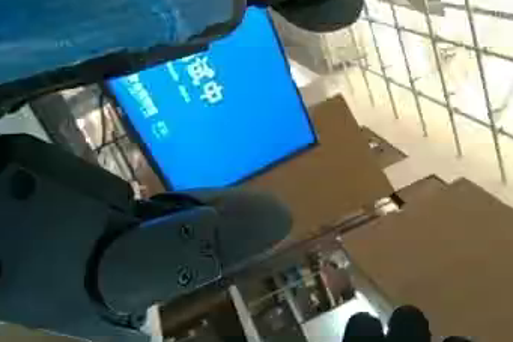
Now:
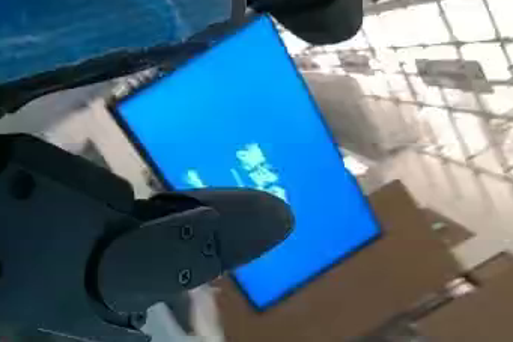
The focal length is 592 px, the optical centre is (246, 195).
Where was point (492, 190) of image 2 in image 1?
[429, 115]
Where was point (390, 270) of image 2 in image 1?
[322, 184]
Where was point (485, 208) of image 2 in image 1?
[420, 132]
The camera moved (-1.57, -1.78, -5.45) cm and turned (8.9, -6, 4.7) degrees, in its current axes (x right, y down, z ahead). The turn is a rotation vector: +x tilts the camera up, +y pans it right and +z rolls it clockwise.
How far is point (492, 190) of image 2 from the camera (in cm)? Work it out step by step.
Match in image 1: (429, 115)
Lens distortion: small
With the camera's turn undone = (429, 115) rotated by (-8.9, 6, -4.7) degrees = (493, 188)
Parallax in y = 188 − 190 = -2 px, too small to triangulate
Depth by eye ≈ 474.0 cm
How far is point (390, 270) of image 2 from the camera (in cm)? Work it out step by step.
Match in image 1: (322, 184)
Lens distortion: small
With the camera's turn undone = (322, 184) rotated by (-8.9, 6, -4.7) degrees = (390, 268)
Parallax in y = 268 − 270 = -2 px, too small to triangulate
Depth by eye ≈ 353.4 cm
